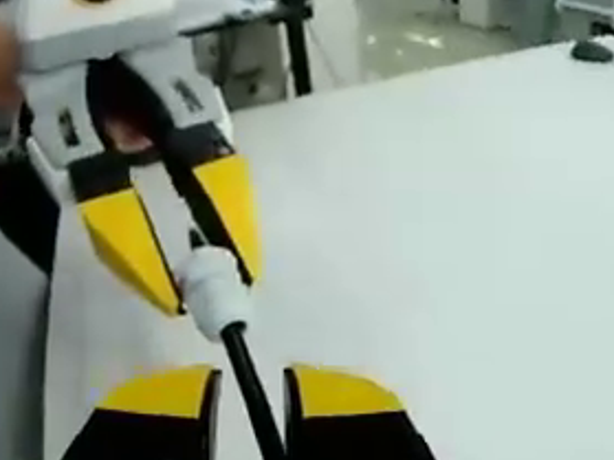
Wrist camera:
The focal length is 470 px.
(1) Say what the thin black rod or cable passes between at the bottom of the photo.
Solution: The two jaws of the near gripper
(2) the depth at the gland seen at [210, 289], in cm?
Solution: 14.0
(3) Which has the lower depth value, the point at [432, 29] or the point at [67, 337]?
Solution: point at [67, 337]
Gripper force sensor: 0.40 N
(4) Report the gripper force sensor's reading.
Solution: 0.40 N
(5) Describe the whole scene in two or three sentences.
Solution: A white gripper with yellow-and-black fingers reaches in from the upper left over a white tabletop, close to a rounded white fitting on a thin black rod or cable. The yellow-and-black jaws of a second gripper are at the bottom edge, on either side of the rod. The room behind the table is blurry, and a small dark object sits at the table's far right.
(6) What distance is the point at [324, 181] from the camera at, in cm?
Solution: 48.1
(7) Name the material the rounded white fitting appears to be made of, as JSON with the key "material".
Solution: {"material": "plastic"}
